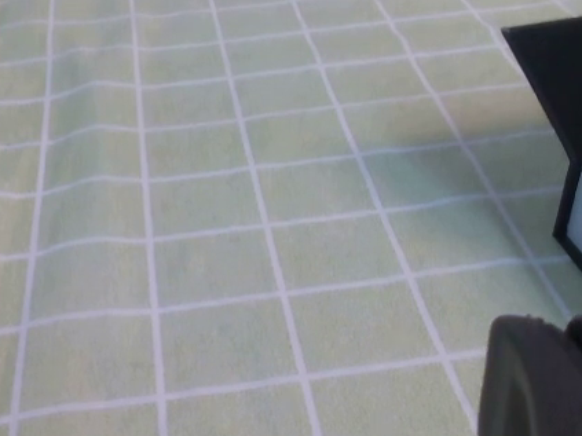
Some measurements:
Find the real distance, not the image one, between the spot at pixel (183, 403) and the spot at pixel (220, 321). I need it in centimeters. 3.8 centimeters
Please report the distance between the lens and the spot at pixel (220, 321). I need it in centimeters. 30.3 centimeters
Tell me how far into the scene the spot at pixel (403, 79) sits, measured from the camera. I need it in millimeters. 429 millimeters
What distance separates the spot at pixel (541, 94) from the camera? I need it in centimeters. 32.1 centimeters
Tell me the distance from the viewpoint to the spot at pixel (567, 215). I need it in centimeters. 32.4 centimeters
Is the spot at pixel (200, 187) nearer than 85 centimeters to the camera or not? yes
